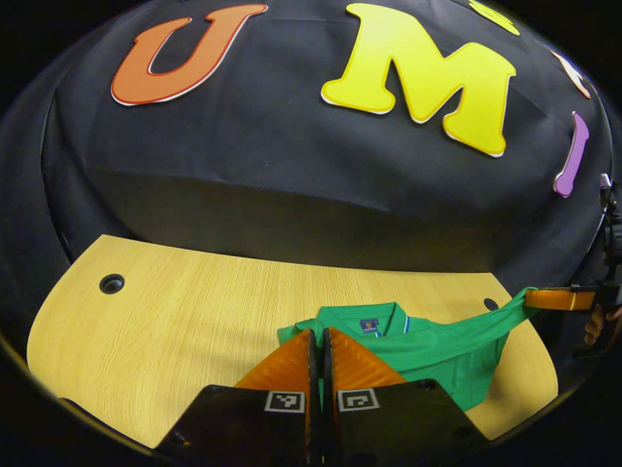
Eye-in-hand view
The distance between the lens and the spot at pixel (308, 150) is 246 millimetres.
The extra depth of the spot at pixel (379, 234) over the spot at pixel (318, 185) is 56 millimetres.
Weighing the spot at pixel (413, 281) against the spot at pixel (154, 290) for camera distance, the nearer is the spot at pixel (154, 290).
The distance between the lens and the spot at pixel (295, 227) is 317 millimetres.
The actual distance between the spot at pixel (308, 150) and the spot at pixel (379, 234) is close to 191 millimetres.
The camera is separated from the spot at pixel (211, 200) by 282 millimetres.
